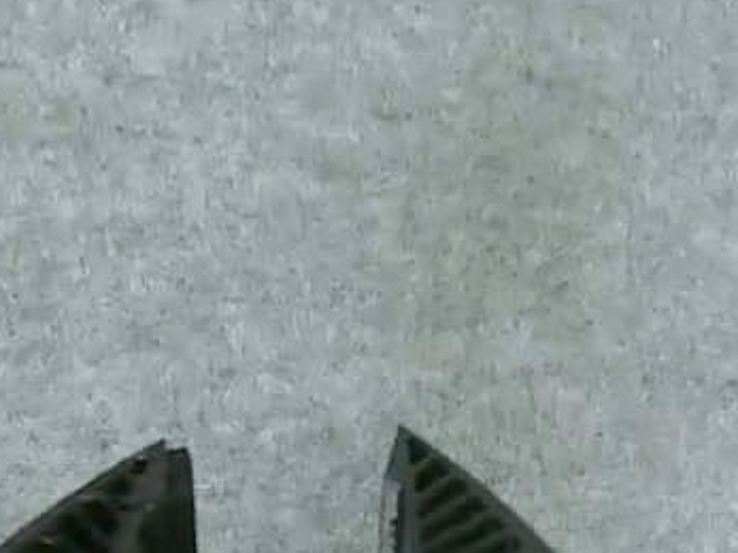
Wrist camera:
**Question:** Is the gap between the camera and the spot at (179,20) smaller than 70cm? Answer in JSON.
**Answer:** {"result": true}

